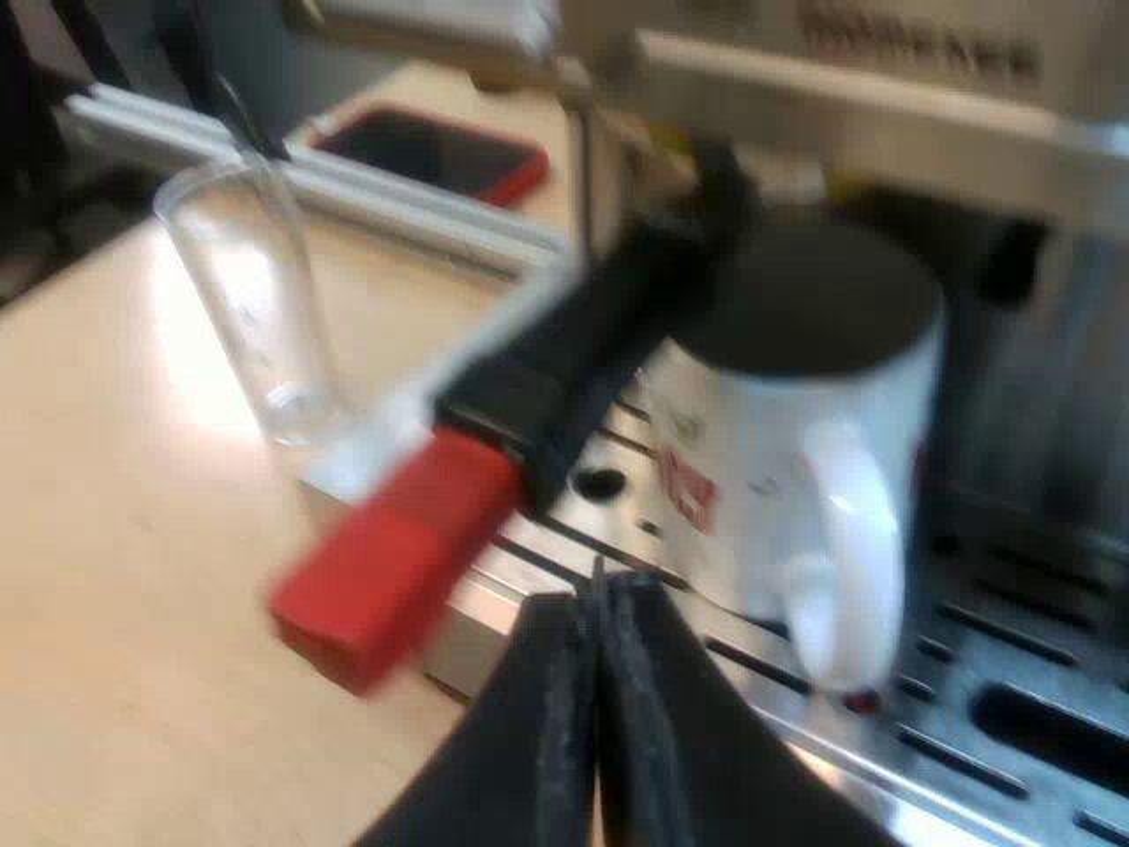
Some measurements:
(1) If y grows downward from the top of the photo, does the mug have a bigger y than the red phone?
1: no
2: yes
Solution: 2
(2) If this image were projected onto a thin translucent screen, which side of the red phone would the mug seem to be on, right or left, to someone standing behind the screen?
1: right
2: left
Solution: 2
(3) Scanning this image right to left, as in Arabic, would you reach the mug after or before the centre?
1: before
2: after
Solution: 1
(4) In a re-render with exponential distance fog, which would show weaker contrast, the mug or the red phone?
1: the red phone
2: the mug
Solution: 1
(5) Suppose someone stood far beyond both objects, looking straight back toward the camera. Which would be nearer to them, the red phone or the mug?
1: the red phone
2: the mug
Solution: 1
